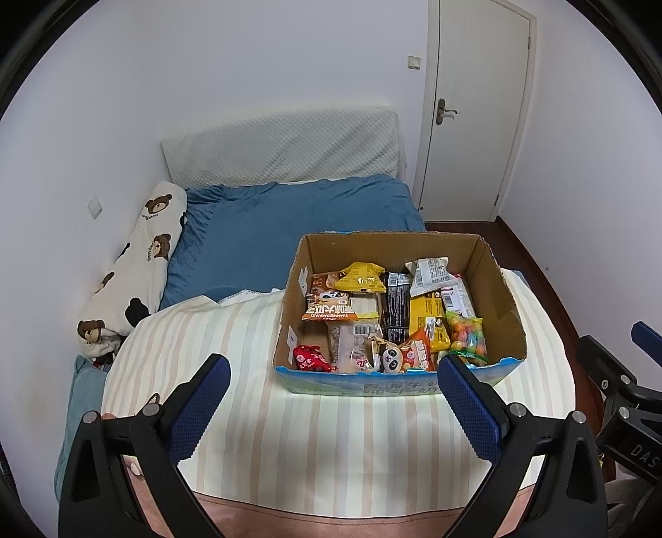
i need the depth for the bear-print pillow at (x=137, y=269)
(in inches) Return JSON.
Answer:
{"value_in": 34.8}
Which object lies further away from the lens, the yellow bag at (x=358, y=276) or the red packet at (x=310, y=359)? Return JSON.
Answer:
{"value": "yellow bag"}
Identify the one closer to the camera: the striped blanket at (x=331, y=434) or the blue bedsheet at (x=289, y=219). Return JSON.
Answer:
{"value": "striped blanket"}
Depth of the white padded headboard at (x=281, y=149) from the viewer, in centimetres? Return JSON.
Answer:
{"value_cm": 135.7}
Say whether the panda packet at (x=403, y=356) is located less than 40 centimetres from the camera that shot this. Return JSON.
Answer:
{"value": true}
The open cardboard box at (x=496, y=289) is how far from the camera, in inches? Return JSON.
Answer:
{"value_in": 13.8}
